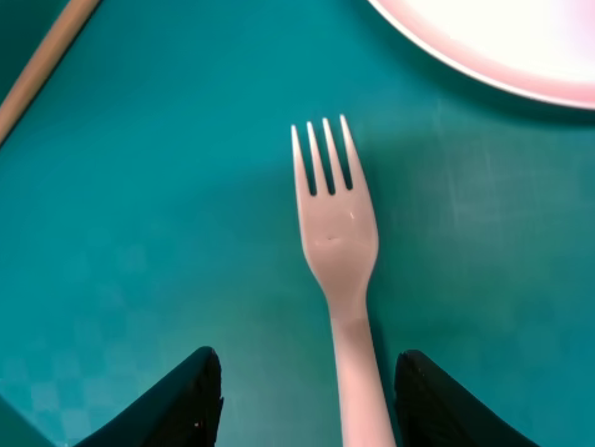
What's the z-distance of the spot at pixel (167, 332) from the camera (m)? Tell me briefly.
I'd say 0.155 meters.
Find the depth of the fork located at (336, 236). [m] Tell me briefly.
About 0.133 meters from the camera.
Checking: how far is the spot at pixel (589, 254) from my camera right now (m)? Tell me briefly.
Depth: 0.125 meters.
